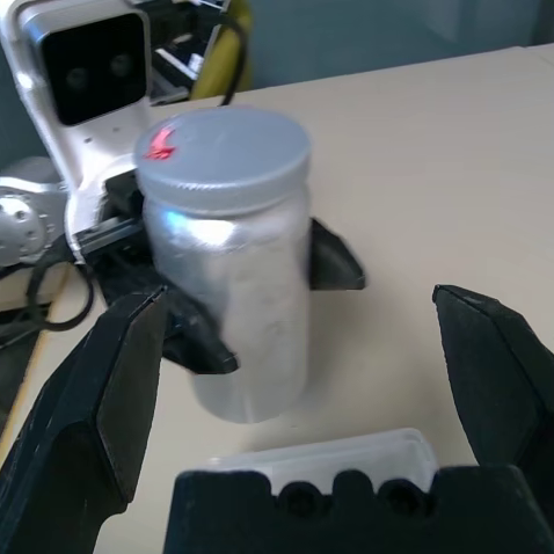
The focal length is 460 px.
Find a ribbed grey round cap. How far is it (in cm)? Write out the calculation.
Position in the image: (181, 162)
Edges: (136, 160), (308, 160)
Size in the image = 308 - 136 = 172 px
Real size ≈ 5.2 cm
Distance = focal length * real size / size in the image = 460 * 5.2 / 172 = 13.9 cm
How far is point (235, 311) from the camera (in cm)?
15.7
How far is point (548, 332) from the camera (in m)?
0.278
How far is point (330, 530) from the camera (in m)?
0.056
